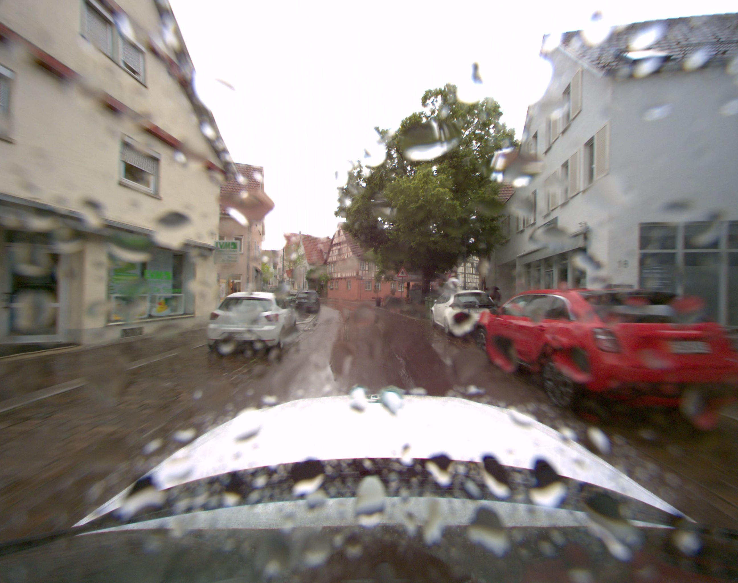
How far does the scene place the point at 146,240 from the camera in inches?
295

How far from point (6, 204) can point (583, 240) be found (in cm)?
1320

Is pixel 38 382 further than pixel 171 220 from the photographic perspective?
No

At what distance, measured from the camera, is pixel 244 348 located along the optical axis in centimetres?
638

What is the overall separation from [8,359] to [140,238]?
137 inches

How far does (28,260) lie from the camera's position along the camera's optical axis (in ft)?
19.7

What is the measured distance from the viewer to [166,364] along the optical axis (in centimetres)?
541

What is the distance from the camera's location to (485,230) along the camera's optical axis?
13666 mm

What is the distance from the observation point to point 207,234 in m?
10.1

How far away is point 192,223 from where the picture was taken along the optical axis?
9355 millimetres

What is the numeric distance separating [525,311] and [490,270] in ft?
53.3

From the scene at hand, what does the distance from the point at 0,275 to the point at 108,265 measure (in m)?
1.71

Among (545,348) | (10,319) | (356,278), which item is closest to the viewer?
(545,348)

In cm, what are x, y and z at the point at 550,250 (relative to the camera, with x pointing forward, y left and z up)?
(1030, -659, 143)

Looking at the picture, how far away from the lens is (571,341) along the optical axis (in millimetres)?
3286

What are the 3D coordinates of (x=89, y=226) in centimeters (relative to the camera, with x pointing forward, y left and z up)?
(617, 636, 141)

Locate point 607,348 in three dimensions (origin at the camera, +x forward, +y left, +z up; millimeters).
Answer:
(3095, -2614, -648)

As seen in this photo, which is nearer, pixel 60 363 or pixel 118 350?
pixel 60 363

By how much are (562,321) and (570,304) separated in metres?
0.24

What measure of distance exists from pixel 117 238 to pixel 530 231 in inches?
596

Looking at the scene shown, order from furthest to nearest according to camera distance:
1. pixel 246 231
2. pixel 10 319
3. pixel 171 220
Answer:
pixel 246 231 > pixel 171 220 > pixel 10 319

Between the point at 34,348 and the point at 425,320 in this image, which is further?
the point at 425,320

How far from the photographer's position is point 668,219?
720 centimetres
